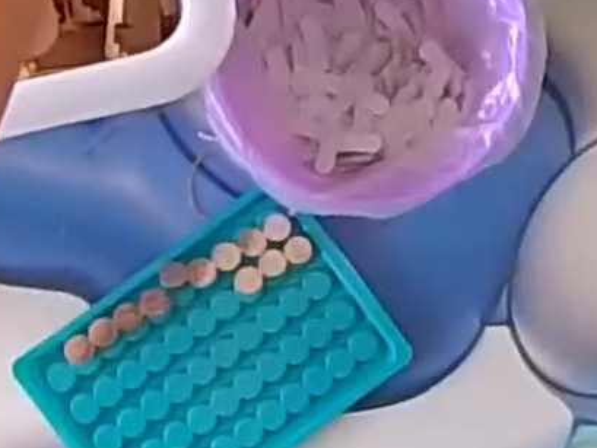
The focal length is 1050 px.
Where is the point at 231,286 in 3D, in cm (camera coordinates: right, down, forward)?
(-2.7, 2.6, 43.0)

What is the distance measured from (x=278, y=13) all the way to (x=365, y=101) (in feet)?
0.161

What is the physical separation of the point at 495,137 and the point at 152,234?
155 mm

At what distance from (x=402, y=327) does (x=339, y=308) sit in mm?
27

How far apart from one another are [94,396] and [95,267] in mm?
52

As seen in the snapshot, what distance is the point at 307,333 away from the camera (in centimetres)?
42.9

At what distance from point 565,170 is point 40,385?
23.4 cm

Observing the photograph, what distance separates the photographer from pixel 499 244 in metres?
0.438

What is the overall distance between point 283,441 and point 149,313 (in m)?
0.075

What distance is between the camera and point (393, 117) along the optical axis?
1.333 ft

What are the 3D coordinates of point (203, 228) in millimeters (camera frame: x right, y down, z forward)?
(-39, 2, 436)

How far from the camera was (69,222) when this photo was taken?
43.7 centimetres

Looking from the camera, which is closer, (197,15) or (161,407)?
(197,15)

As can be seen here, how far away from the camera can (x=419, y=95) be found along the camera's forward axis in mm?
406

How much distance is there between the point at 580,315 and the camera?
434 millimetres

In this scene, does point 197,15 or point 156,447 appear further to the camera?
point 156,447

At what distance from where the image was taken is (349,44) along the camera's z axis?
412 mm

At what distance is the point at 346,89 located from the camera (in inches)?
16.14

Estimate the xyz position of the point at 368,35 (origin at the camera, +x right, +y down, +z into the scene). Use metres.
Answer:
(0.028, -0.074, 0.411)

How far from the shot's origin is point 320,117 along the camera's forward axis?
0.408 metres
